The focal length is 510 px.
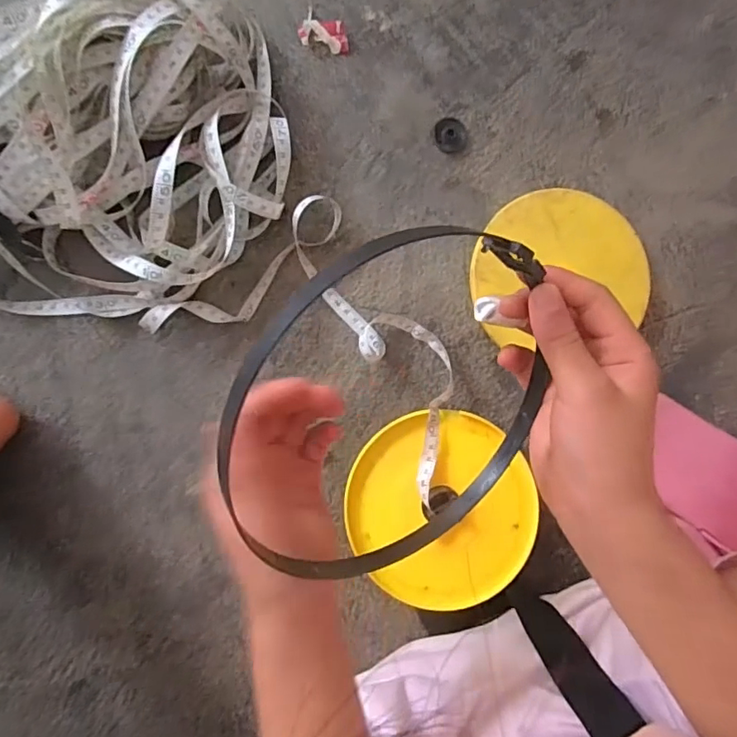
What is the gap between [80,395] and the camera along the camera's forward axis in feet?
1.349

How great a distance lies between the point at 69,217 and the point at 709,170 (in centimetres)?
51.2

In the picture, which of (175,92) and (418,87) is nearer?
(175,92)

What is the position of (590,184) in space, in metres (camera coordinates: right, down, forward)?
(0.193, -0.160, 0.421)

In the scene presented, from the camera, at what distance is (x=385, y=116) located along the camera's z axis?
1.349 feet

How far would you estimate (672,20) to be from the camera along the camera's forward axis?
1.366 feet

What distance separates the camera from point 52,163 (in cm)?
33.6

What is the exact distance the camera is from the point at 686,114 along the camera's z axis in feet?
1.391

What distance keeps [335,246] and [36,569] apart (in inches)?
13.48

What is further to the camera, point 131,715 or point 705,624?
point 131,715

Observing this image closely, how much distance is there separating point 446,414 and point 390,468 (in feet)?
0.203

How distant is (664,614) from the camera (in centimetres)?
20.6

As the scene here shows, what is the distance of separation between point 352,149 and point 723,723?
1.359ft

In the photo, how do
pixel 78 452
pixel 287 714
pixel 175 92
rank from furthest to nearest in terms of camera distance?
pixel 78 452 → pixel 175 92 → pixel 287 714

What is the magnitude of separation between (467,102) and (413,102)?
0.154 feet

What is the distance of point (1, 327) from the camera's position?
40.2cm

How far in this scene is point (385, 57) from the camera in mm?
411

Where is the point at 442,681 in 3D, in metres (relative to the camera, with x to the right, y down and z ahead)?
(0.050, 0.204, 0.339)

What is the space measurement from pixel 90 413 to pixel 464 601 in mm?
326

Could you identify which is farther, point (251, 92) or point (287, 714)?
point (251, 92)

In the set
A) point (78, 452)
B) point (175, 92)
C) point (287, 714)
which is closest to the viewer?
point (287, 714)

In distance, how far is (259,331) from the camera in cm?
40.9

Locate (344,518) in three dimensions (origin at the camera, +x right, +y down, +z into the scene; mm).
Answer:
(-17, 116, 405)
